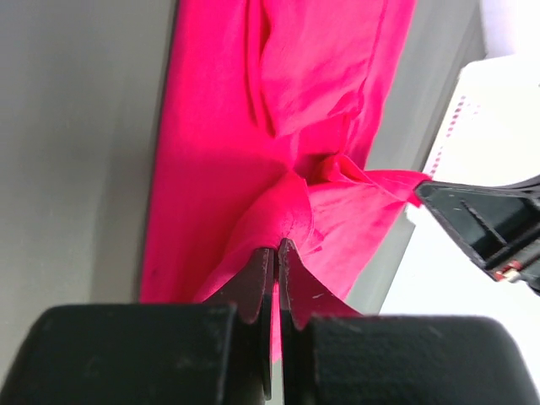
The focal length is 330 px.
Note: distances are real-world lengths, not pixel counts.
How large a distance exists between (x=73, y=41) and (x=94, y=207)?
66 millimetres

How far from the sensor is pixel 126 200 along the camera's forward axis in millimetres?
155

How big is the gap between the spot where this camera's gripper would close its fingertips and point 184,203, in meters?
0.059

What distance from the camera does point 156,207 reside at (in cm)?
16.6

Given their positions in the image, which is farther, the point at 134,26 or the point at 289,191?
the point at 289,191

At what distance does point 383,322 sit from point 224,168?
16.1 cm

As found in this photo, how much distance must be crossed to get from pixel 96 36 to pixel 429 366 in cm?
14.2

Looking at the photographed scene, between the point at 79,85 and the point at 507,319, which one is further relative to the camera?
the point at 507,319

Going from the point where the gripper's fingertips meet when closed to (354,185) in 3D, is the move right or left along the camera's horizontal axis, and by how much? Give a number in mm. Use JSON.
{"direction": "right", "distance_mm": 60}

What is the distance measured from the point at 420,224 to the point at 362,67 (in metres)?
0.409

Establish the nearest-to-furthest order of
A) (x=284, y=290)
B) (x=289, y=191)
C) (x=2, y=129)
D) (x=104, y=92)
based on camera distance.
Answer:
(x=284, y=290) → (x=2, y=129) → (x=104, y=92) → (x=289, y=191)

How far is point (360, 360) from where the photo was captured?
0.100ft

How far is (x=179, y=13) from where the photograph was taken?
5.50 inches

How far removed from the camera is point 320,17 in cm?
19.4

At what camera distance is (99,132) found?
5.26 inches

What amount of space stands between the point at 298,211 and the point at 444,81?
42.8 cm

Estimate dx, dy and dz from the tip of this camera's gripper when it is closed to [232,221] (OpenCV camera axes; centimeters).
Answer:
(-2.7, -0.8, 5.3)

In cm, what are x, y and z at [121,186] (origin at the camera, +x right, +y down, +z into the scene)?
(-7.0, -0.8, 15.0)

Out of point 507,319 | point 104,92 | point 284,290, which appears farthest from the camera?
point 507,319

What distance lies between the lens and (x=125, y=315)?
0.034 m

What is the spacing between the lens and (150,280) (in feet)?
0.591

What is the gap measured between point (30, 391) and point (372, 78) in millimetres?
283

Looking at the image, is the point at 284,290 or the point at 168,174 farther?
the point at 168,174

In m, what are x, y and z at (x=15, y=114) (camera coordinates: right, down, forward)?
(-0.087, -0.030, 0.110)

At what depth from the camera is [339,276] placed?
0.298m

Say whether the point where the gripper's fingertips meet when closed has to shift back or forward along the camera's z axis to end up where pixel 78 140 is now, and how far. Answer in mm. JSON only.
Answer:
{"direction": "back", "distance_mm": 21}

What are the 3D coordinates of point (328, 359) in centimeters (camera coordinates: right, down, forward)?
(0.5, 1.5, 3.1)
